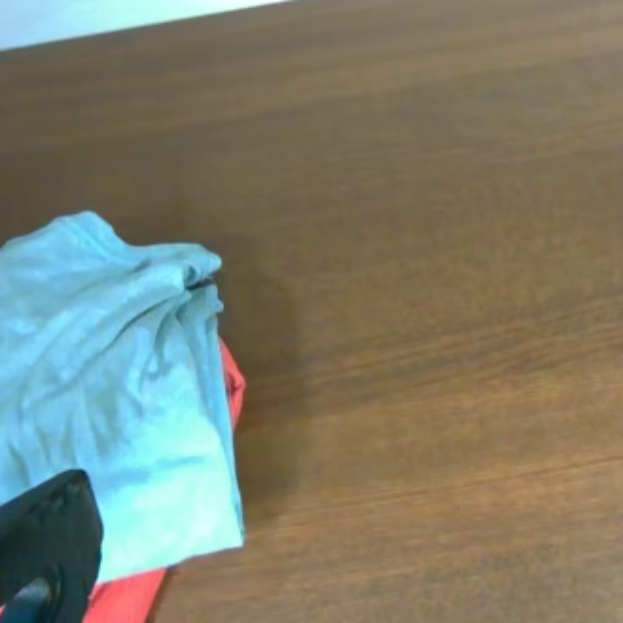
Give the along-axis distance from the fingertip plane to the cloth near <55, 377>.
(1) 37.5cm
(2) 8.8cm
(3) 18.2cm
(3)
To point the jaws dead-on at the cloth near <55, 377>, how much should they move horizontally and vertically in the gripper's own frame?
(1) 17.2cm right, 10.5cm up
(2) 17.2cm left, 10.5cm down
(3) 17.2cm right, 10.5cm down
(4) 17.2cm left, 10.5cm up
(2)
